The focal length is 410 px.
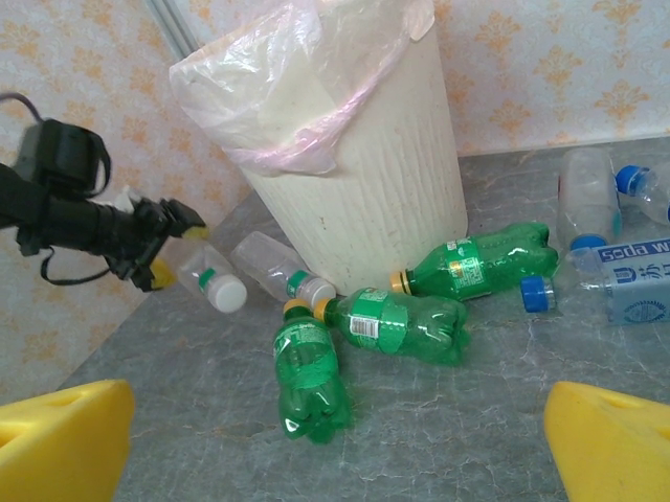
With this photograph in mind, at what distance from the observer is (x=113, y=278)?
726 millimetres

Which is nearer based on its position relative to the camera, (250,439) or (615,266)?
(615,266)

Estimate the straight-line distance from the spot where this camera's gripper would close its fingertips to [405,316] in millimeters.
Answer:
279

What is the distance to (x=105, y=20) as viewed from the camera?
700mm

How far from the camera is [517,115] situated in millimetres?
620

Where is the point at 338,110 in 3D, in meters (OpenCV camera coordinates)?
(-0.001, -0.111, 0.332)

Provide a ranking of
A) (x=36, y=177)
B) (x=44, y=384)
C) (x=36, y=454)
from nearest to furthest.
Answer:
(x=36, y=454) → (x=36, y=177) → (x=44, y=384)

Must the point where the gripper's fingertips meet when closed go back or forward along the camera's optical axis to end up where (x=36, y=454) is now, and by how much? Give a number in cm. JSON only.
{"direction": "back", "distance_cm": 2.8}

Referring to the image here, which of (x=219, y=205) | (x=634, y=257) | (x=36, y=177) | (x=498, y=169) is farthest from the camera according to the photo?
(x=219, y=205)

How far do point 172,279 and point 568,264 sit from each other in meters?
0.46

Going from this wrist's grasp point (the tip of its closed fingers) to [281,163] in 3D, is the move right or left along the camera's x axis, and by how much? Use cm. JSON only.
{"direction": "left", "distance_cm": 5.2}

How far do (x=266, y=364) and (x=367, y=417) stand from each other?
0.15 meters

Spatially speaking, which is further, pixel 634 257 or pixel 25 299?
pixel 25 299

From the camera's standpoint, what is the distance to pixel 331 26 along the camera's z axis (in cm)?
29.1

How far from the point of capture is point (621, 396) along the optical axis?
0.271ft

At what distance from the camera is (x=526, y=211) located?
499mm

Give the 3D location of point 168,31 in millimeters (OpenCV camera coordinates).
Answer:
(-331, -417, 783)

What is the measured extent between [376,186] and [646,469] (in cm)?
33.5

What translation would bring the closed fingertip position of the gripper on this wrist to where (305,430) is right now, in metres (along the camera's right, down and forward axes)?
(-0.030, 0.121, 0.256)

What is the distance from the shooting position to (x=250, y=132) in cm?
34.9

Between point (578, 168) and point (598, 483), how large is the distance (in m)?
0.43

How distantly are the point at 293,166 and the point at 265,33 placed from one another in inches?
4.30

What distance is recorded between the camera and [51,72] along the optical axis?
639 millimetres

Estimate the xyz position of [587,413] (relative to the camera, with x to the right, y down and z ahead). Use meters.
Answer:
(0.048, 0.032, 0.079)

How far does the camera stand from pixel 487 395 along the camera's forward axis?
13.41 inches

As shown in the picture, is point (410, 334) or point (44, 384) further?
point (44, 384)

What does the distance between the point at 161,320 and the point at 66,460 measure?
1.975 ft
